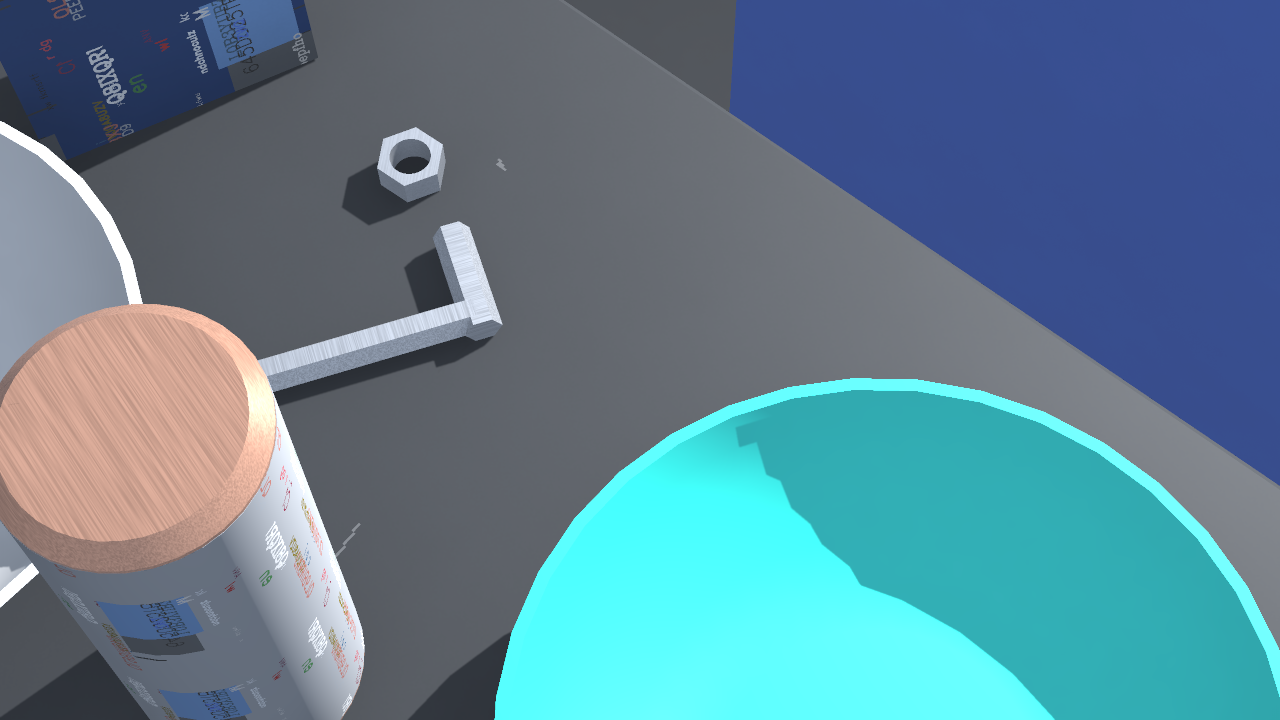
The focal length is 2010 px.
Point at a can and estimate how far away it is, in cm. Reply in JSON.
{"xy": [177, 518], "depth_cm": 34.9}
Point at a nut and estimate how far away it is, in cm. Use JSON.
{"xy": [406, 149], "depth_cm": 53.7}
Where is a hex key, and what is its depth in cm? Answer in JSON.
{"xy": [405, 332], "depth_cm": 50.7}
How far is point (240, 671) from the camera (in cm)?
40.5
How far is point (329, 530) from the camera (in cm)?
49.2
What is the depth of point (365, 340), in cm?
50.6
